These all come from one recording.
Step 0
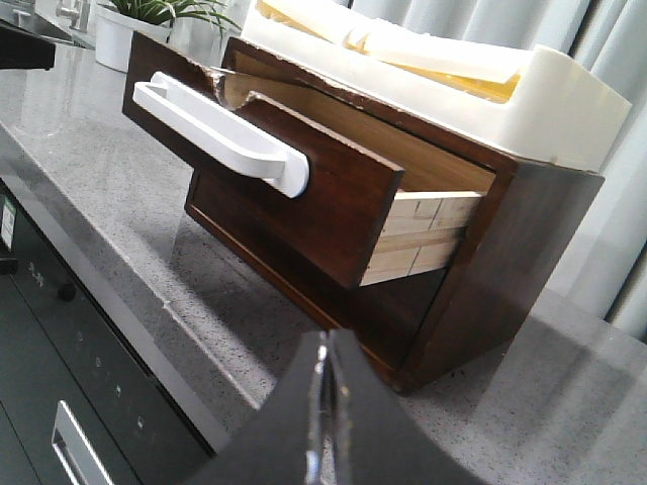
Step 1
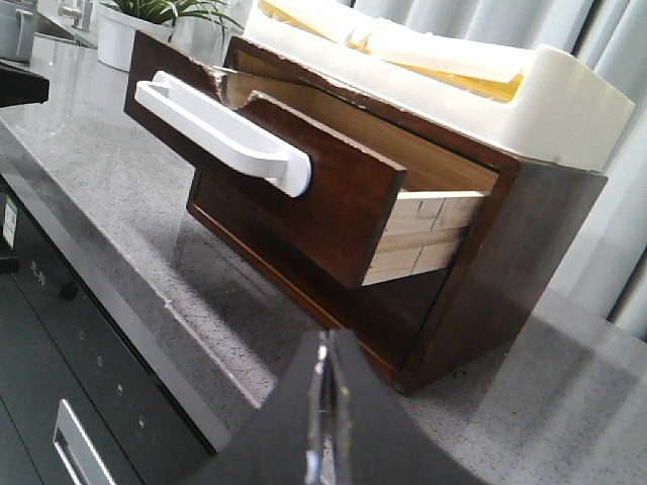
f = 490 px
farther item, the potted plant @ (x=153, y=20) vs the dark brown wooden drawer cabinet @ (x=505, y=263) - the potted plant
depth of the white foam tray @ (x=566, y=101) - 0.37m
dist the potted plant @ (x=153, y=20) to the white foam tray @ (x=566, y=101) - 1.12m
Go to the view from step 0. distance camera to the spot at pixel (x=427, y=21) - 0.96m
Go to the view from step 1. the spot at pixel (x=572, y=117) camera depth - 0.39m
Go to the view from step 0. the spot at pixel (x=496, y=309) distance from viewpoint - 0.48m
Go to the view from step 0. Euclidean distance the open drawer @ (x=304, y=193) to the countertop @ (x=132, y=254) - 0.23m
